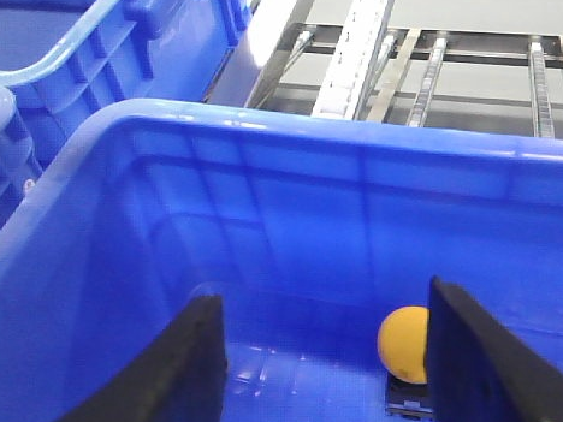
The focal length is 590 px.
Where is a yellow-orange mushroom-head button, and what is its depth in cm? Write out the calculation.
Location: (403, 330)
Edges: (401, 380), (403, 306)
Apparent size = sqrt((403 - 401)^2 + (380 - 306)^2) = 74 px
Real size: about 3.5 cm
Depth = focal length * real size / apparent size = 590 * 3.5 / 74 = 27.9 cm
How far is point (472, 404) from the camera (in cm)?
9.0
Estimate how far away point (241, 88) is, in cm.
52.6
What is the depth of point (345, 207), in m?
0.307
